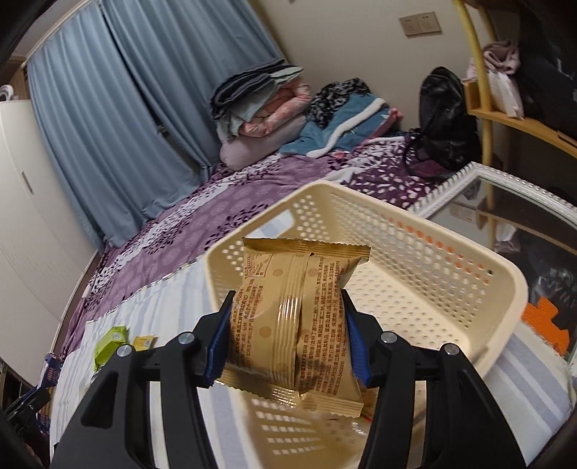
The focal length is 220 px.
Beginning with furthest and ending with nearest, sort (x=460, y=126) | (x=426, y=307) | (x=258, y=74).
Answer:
(x=258, y=74) > (x=460, y=126) > (x=426, y=307)

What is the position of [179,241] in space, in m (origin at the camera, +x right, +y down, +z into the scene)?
(-0.454, 0.015, 0.856)

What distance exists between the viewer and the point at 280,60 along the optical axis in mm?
913

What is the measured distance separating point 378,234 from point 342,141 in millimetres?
783

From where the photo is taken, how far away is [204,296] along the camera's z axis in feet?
1.286

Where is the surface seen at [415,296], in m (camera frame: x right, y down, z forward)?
(0.141, 0.065, 0.210)

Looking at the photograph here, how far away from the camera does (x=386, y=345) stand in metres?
0.068

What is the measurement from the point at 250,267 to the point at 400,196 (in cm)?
51.8

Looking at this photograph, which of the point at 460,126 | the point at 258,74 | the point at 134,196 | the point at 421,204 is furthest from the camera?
the point at 134,196

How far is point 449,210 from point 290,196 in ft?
0.910

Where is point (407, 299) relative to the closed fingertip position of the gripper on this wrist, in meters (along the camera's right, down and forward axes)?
(0.132, 0.032, 0.085)

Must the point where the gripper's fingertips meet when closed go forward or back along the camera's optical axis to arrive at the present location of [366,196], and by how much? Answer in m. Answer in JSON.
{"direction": "forward", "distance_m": 0.090}

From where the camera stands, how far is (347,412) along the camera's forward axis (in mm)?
73

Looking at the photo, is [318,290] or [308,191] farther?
[308,191]

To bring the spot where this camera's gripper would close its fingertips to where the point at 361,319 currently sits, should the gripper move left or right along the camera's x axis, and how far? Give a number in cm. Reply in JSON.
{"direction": "right", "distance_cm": 3.1}

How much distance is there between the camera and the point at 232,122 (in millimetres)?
1041

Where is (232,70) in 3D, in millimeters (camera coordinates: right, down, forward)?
(-390, -1186, 1205)

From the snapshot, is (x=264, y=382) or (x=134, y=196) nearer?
(x=264, y=382)

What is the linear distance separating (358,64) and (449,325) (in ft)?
3.771

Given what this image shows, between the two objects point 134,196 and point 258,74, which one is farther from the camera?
point 134,196

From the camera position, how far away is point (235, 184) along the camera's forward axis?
1.067 metres

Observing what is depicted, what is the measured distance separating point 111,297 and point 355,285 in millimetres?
1057

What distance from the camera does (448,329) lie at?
163mm

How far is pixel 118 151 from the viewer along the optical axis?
1063 mm

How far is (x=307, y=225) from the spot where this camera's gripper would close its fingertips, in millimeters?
197

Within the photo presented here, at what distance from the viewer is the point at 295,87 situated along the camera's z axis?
1021 millimetres

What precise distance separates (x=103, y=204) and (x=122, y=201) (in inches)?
6.48
